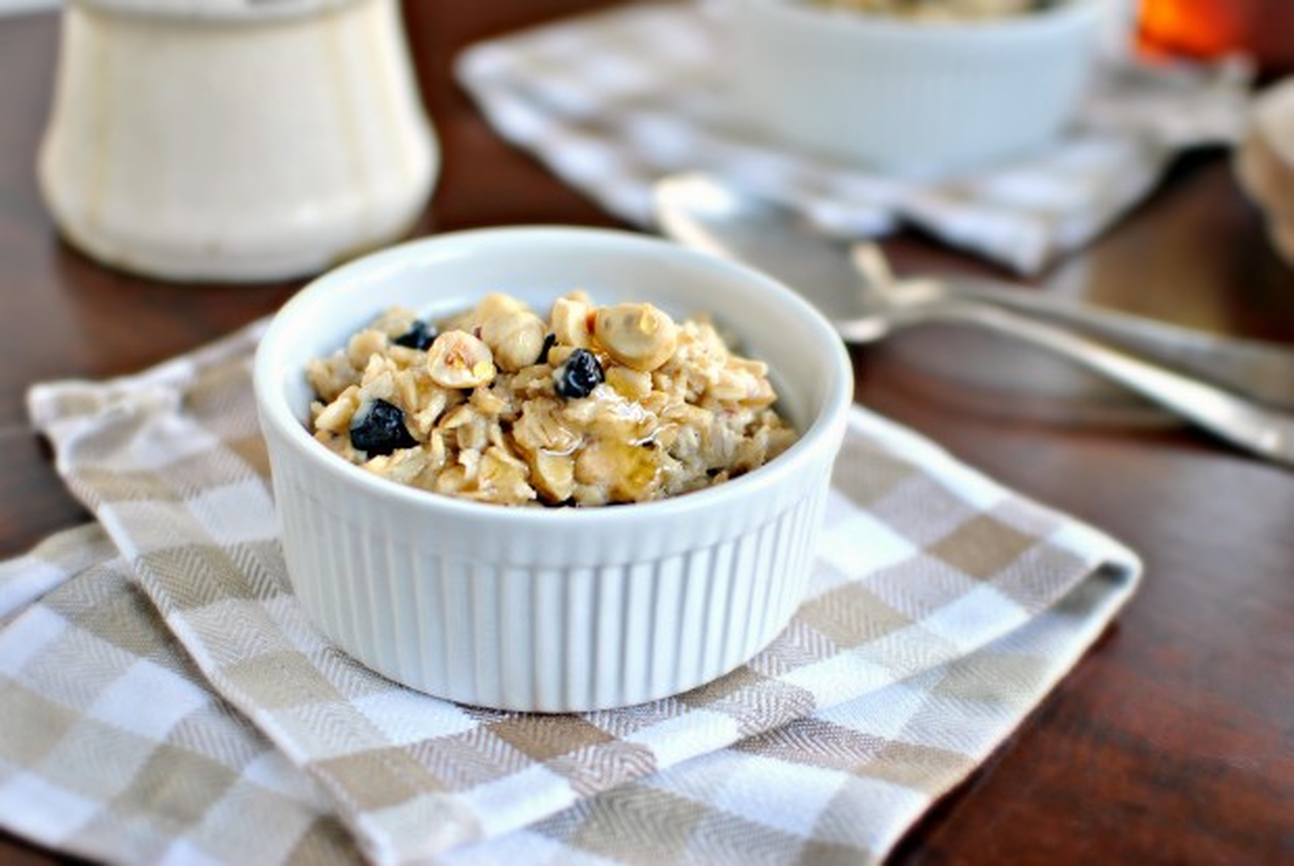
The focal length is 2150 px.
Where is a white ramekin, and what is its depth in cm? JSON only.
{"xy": [552, 562], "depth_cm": 35.0}
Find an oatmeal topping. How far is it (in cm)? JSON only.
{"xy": [545, 401], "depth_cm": 37.5}
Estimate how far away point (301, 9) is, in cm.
48.2
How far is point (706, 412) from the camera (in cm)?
38.1
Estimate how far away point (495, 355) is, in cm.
38.2
